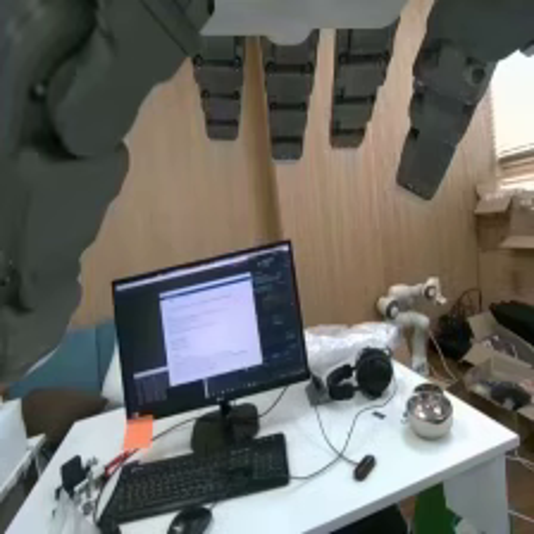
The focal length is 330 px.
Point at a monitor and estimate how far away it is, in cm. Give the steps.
Location: (220, 330)
Edges: (122, 363), (301, 338)
Size in pixels = sqrt((301 - 122)**2 + (363 - 338)**2) = 181 px
Real size ~ 53.2 cm
Distance = focal length * real size / size in pixels = 330 * 53.2 / 181 = 97.0 cm
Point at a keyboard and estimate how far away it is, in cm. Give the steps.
Location: (165, 487)
Edges: (112, 496), (288, 460)
Size in pixels = sqrt((288 - 112)**2 + (496 - 460)**2) = 180 px
Real size ~ 43.7 cm
Distance = focal length * real size / size in pixels = 330 * 43.7 / 180 = 80.1 cm
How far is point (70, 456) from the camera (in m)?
1.024
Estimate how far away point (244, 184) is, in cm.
273.6
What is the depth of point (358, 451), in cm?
81.0
